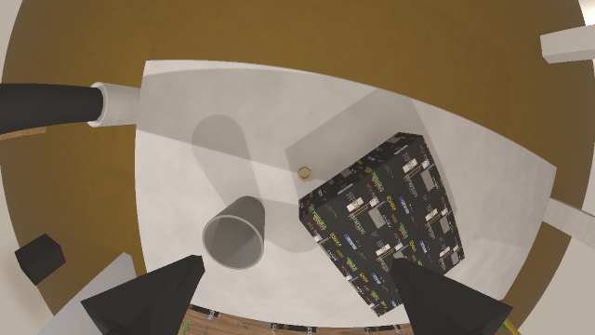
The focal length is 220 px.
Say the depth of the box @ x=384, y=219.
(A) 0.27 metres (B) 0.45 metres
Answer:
(A)
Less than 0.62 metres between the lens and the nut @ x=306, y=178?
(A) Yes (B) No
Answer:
(A)
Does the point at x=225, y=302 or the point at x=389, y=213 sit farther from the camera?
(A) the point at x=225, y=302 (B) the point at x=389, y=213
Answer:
(A)
